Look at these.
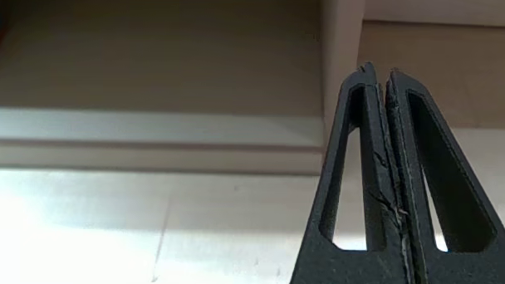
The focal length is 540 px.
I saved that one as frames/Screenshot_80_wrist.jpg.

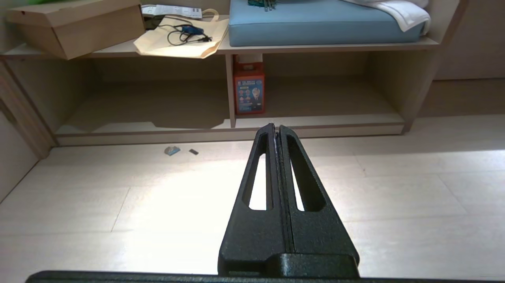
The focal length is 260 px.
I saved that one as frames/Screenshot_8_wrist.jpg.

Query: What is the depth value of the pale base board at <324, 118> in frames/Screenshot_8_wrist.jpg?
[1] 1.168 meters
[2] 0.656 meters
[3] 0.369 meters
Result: [1] 1.168 meters
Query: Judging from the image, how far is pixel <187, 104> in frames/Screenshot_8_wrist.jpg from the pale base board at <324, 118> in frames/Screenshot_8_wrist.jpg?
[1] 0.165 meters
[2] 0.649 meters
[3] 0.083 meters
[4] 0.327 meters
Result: [2] 0.649 meters
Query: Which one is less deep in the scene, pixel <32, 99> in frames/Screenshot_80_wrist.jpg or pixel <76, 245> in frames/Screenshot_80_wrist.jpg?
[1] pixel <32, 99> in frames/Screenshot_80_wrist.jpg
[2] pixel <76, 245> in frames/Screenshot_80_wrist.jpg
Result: [2] pixel <76, 245> in frames/Screenshot_80_wrist.jpg
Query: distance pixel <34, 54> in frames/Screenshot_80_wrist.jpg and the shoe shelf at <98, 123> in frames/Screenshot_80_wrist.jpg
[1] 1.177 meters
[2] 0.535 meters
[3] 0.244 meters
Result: [3] 0.244 meters
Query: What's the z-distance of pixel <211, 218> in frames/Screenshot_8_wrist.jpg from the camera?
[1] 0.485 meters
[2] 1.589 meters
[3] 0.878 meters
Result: [3] 0.878 meters
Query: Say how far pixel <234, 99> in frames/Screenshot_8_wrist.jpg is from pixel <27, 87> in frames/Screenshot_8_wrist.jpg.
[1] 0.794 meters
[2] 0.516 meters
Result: [1] 0.794 meters
